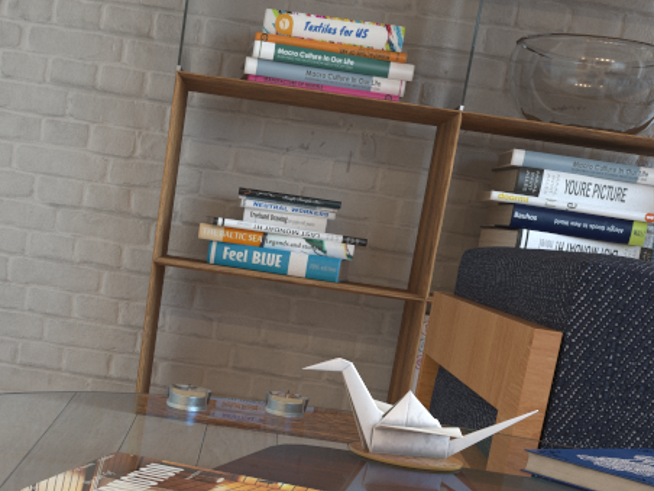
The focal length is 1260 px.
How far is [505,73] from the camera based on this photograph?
354cm

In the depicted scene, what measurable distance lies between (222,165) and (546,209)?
2.85 ft

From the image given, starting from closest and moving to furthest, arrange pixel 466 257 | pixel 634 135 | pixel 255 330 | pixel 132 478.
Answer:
pixel 132 478 → pixel 466 257 → pixel 634 135 → pixel 255 330

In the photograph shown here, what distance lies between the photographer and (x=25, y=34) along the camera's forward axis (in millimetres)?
3478

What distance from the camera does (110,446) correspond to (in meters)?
1.08

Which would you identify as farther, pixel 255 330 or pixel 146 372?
pixel 255 330

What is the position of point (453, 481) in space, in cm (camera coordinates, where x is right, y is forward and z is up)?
(12, 118, -21)

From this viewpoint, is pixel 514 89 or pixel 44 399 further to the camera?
pixel 514 89

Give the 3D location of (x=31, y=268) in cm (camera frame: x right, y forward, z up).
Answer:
(-80, 349, -5)

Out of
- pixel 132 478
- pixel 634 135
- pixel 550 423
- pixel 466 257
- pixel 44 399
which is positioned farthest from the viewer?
pixel 634 135

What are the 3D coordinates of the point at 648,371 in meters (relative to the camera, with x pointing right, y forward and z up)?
(0.42, 1.73, -0.17)

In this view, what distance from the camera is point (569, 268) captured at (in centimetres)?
178

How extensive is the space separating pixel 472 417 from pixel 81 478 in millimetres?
1350

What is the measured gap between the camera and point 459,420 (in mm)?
2267

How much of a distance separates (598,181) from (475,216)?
41cm

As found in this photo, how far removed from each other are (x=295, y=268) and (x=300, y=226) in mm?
134

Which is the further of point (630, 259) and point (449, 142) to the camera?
point (449, 142)

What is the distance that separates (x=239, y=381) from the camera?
3516 millimetres

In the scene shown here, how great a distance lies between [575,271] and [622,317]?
9cm

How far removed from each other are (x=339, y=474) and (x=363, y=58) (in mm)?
2148

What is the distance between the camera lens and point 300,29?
3176 mm

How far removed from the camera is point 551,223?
3177 mm

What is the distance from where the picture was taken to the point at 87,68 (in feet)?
11.4
